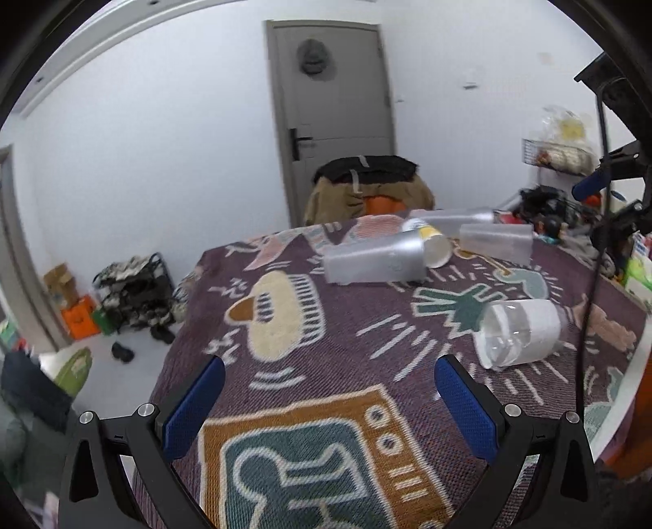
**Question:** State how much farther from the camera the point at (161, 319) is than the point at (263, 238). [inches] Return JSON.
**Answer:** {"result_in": 39.7}

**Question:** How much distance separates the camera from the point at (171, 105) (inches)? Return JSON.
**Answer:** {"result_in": 44.2}

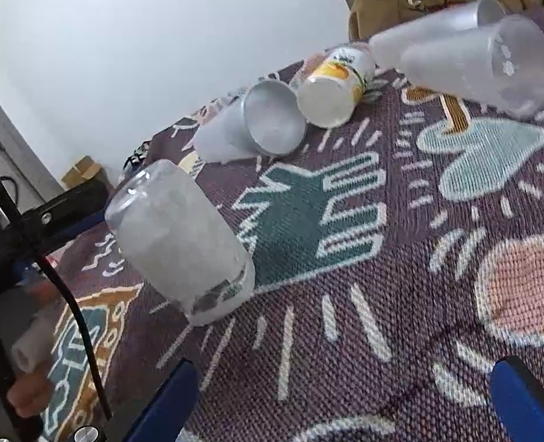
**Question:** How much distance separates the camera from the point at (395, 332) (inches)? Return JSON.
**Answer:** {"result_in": 6.5}

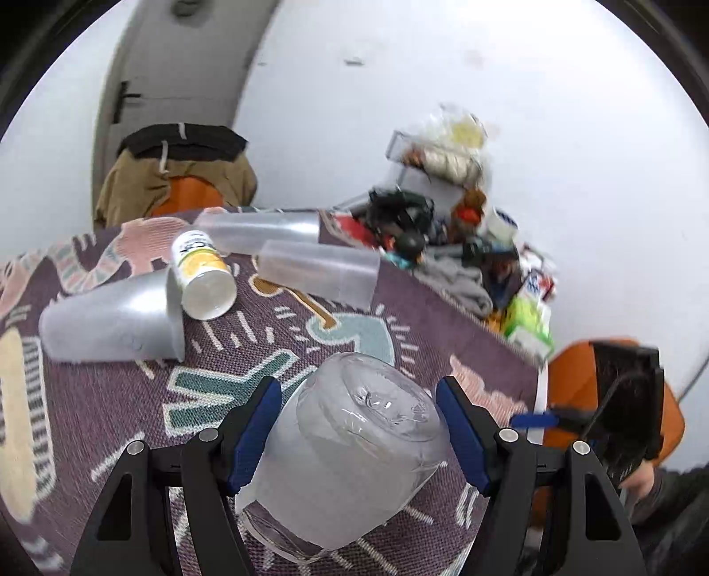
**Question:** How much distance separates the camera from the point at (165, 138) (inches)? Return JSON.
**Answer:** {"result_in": 24.8}

